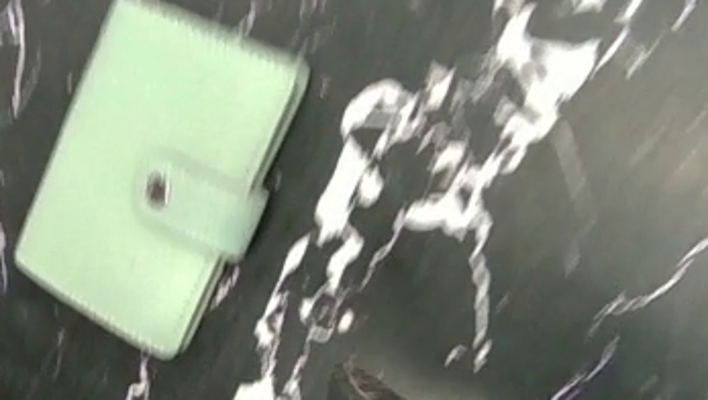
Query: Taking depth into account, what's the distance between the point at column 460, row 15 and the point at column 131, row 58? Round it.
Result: It comes to 4 inches.
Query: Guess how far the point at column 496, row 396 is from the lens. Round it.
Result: 11 inches from the camera.
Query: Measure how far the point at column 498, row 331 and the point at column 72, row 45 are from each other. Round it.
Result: Looks like 7 inches.
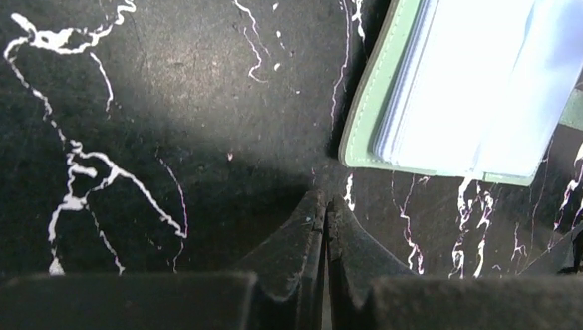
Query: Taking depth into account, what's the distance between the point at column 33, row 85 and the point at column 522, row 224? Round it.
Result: It comes to 11 inches.
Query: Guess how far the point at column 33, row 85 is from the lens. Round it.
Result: 4 inches from the camera.
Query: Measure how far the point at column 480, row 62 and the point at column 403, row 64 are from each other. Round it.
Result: Looks like 2 inches.
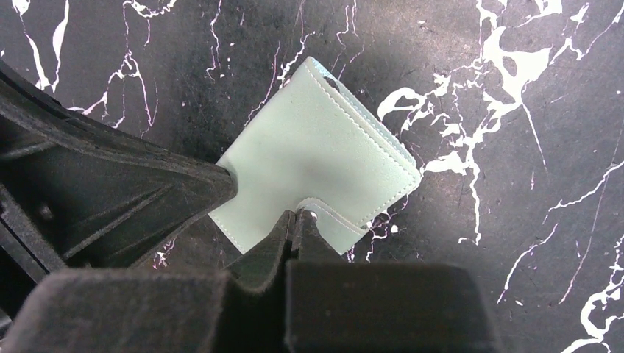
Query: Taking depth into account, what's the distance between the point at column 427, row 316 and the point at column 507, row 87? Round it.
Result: It comes to 6 inches.
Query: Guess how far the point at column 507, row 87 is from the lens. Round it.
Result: 6 inches from the camera.
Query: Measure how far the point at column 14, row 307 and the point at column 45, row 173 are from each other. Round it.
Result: Looks like 2 inches.
